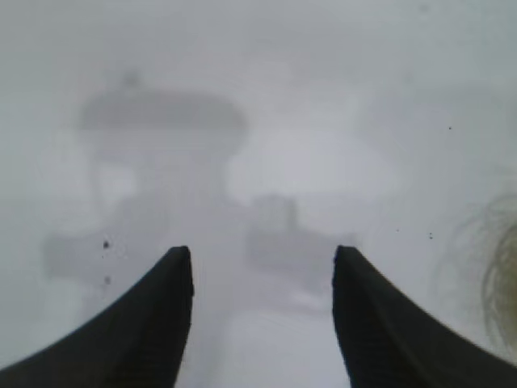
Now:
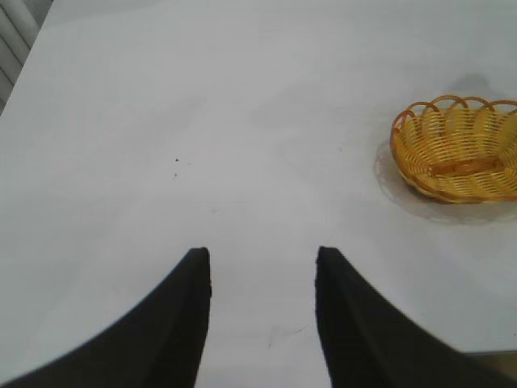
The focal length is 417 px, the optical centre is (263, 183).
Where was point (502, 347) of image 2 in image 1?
out of view
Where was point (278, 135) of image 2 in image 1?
[306, 135]
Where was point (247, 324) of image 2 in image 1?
out of view
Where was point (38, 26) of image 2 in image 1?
out of view
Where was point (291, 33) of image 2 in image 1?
out of view
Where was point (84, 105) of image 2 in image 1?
[12, 65]
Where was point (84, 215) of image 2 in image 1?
[34, 266]
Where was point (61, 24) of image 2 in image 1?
out of view
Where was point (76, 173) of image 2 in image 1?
[15, 194]
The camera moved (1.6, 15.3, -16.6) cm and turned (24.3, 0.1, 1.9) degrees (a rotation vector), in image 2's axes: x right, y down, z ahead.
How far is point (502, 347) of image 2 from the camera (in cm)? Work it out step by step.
Same point in image 1: out of view, so can't triangulate
Estimated depth ≈ 32.9 cm
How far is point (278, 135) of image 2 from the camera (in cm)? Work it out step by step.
Same point in image 1: (306, 135)
Lens distortion: small
Corrected for the turn = (306, 135) rotated by (-24.3, -0.1, -1.9) degrees = (308, 315)
Parallax in y = 315 - 135 = 180 px
Pixels from centre = 315 - 183 = 132 px
Depth = (focal length × move down - pixels from centre × move ahead) / parallax = (417 × 15.3 - 132 × (-16.6)) / 180 = (6380.1 - (-2191.2)) / 180 = 8571.3 / 180 = 47.6 cm
